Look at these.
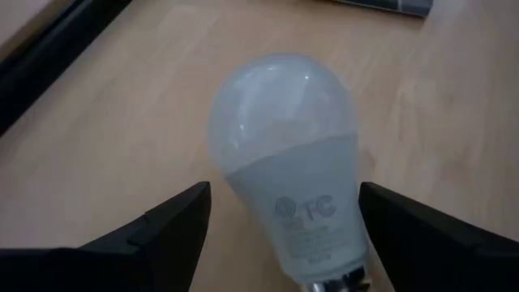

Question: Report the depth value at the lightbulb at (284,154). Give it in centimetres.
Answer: The depth is 9.9 centimeters.

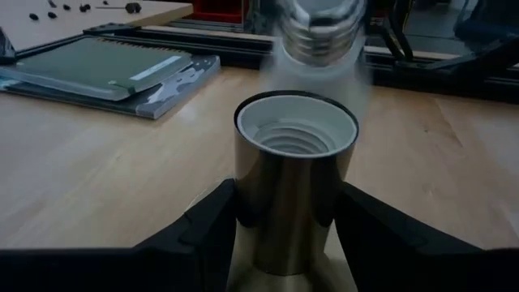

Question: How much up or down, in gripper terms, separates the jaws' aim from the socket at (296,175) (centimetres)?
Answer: Should be 2.1 centimeters up.

